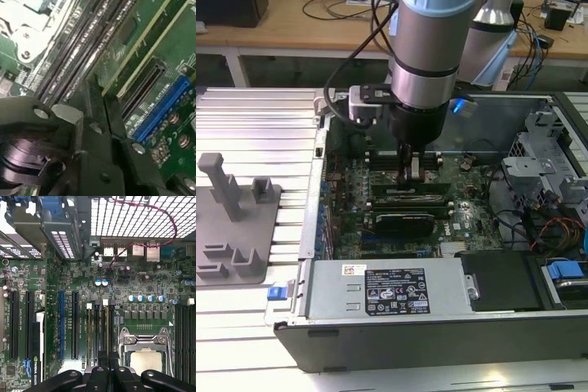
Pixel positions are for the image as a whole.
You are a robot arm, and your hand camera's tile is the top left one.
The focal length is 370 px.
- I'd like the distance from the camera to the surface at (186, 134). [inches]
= 7.4
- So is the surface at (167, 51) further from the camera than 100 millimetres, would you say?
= Yes
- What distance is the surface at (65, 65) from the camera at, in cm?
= 21.5
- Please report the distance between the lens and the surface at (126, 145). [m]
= 0.135
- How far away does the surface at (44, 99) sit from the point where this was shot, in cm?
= 22.4
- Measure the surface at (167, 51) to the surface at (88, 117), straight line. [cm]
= 9.4
